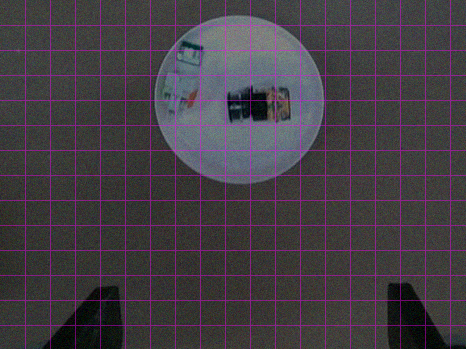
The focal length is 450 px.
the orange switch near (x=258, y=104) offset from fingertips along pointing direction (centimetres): 33
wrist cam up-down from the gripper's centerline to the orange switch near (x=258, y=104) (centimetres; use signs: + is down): -5
